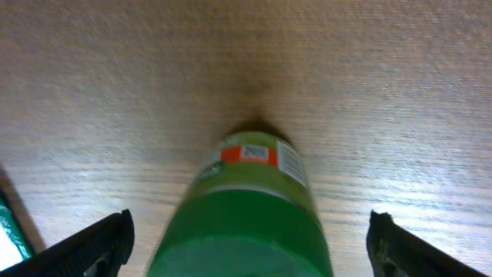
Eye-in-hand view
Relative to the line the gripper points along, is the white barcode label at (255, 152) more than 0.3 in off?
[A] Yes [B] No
A
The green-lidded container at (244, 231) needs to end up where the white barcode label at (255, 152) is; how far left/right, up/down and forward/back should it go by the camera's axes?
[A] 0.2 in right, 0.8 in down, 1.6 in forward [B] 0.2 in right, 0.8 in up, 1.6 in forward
B
